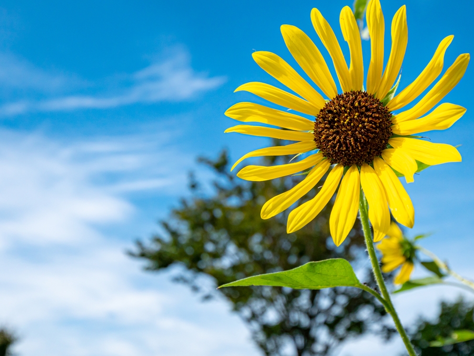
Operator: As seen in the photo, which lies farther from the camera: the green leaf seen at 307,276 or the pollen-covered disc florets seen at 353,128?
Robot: The pollen-covered disc florets
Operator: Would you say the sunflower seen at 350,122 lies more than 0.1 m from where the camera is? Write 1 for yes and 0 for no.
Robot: 1
